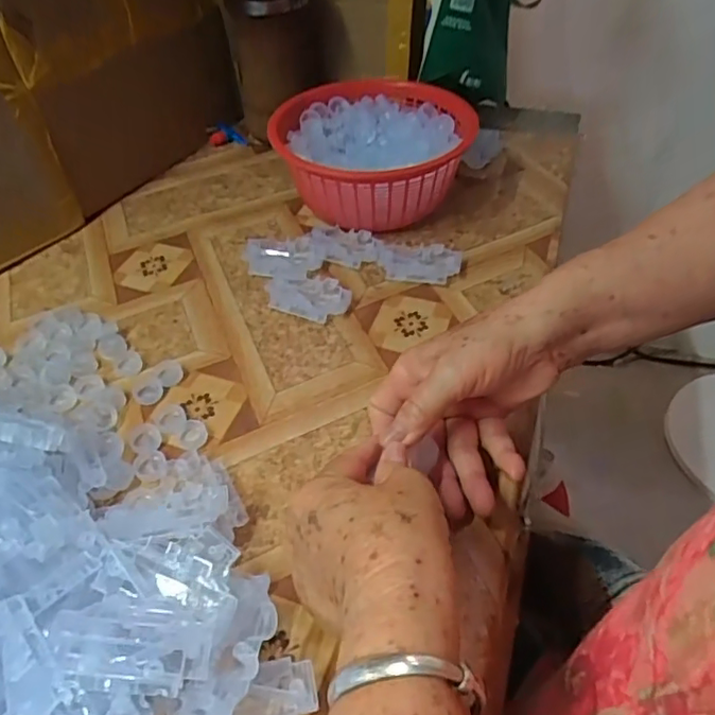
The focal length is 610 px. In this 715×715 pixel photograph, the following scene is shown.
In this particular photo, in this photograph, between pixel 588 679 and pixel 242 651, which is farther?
pixel 588 679

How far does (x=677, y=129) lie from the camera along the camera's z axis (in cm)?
118.3

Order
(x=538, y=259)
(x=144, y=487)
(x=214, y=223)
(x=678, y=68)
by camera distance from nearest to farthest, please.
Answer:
(x=144, y=487) → (x=538, y=259) → (x=214, y=223) → (x=678, y=68)

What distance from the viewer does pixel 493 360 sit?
0.331 metres

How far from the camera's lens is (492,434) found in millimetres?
372

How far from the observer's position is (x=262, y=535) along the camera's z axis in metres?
0.362

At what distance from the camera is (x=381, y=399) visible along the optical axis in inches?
15.35

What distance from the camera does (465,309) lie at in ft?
1.646

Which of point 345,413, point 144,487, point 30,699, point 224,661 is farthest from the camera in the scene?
point 345,413

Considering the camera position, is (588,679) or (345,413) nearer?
(588,679)

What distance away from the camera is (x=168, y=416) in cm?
42.5

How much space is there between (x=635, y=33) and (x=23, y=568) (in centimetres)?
113.5

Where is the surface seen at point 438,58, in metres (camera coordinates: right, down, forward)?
(0.082, -0.302, 0.620)

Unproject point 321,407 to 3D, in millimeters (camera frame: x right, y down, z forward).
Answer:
(-25, 35, 427)

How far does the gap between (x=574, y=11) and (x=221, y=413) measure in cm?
82.2

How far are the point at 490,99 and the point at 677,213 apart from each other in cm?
41.8

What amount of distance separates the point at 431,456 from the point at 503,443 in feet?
0.143

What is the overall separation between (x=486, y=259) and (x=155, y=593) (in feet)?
1.238

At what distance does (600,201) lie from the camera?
1.206 m

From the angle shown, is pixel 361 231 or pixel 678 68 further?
pixel 678 68

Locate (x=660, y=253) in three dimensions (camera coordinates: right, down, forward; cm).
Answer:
(17.0, -5.9, 34.5)

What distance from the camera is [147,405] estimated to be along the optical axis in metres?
0.437

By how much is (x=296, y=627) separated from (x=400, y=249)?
0.332 meters
